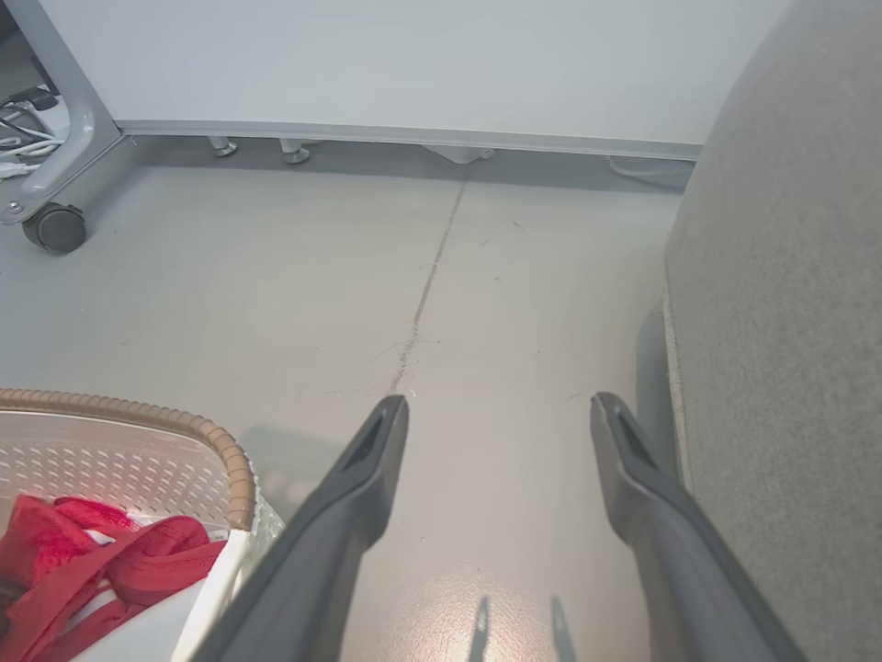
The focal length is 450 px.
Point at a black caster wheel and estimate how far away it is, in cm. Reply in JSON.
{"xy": [55, 227], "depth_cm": 51.6}
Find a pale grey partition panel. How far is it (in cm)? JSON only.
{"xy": [411, 64], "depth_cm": 49.6}
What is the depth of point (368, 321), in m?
0.457
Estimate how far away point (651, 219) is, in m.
0.552
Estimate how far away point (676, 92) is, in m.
0.494
